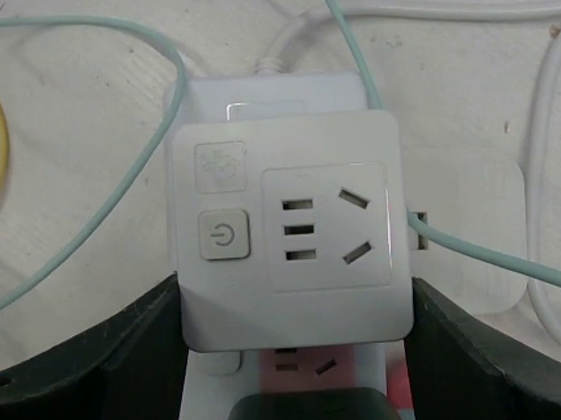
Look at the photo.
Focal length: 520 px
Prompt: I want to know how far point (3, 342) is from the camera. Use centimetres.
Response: 22.1 centimetres.

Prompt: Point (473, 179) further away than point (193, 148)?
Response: Yes.

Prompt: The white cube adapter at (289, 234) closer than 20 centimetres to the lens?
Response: Yes.

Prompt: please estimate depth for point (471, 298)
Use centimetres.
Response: 20.7 centimetres.

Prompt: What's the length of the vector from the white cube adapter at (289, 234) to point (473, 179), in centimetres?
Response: 11.4 centimetres.

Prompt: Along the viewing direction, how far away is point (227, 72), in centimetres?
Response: 22.5 centimetres.

